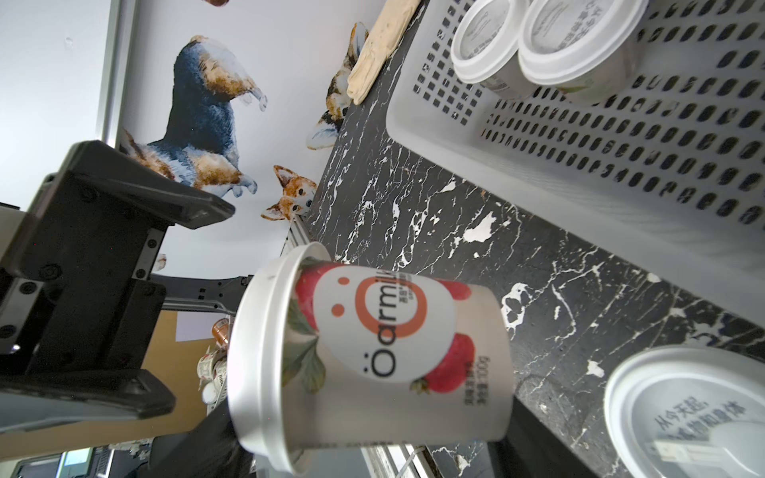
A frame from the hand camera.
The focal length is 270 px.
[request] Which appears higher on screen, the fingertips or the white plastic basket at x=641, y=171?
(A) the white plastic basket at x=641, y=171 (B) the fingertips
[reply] A
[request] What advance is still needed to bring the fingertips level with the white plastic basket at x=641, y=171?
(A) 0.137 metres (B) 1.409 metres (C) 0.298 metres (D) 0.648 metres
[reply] A
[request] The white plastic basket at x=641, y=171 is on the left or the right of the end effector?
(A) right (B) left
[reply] A
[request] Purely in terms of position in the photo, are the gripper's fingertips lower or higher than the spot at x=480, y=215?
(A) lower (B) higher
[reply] A
